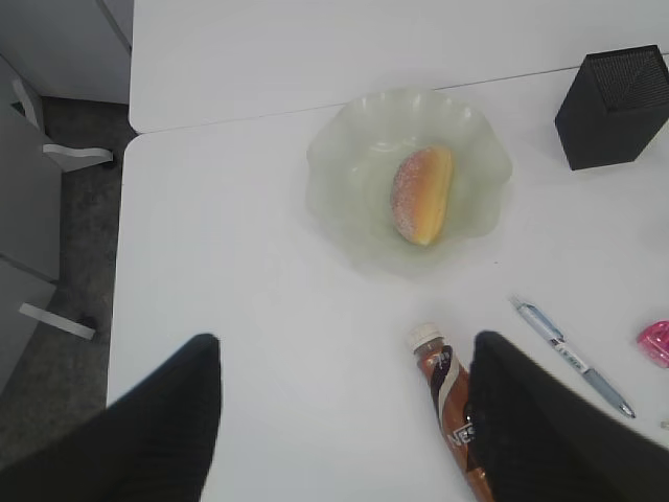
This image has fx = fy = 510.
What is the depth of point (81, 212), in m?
1.52
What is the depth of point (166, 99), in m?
0.70
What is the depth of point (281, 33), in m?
0.72
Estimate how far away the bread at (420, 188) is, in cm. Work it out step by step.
Real span: about 10.7 cm
Edge pixels: (411, 242), (428, 147)
Apparent span = sqrt((428 - 411)^2 + (242 - 147)^2) = 97 px
Distance = focal length * real span / apparent span = 510 * 10.7 / 97 = 56.3 cm
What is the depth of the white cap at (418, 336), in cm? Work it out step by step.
Real span: about 3.3 cm
Edge pixels: (407, 342), (437, 328)
Apparent span = sqrt((437 - 407)^2 + (342 - 328)^2) = 33 px
Distance = focal length * real span / apparent span = 510 * 3.3 / 33 = 51.0 cm
